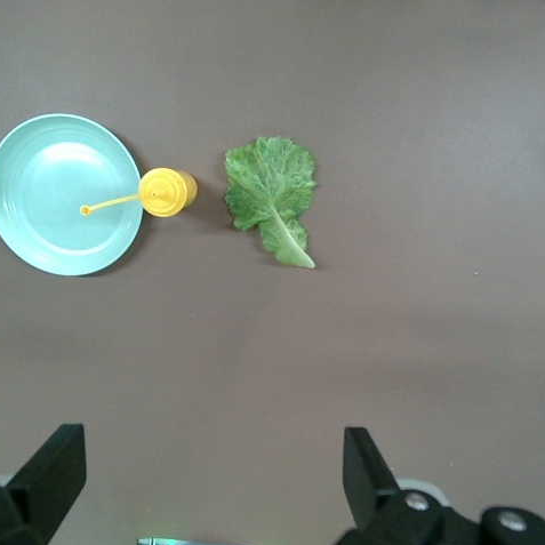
How much approach distance remains between the fingertips and the yellow squeeze bottle at (166, 190) (centimetres)? A rough figure will do. Digits only.
27

How far forward of the tool tip is the green lettuce leaf at (270, 194), along the tool axis (centimetres)? A rough figure will do. Digits only.
40

In this picture, the green lettuce leaf at (270, 194) is left of the gripper or right?
right

Give the lateral move that would center the gripper on the yellow squeeze bottle at (166, 190). I need it in centimetres. A rough figure will do. Digits only. Positive means left.
+6

Before grasping, in my camera's picture, do I need to go up or down to point straight at the green lettuce leaf at (270, 194)?
up

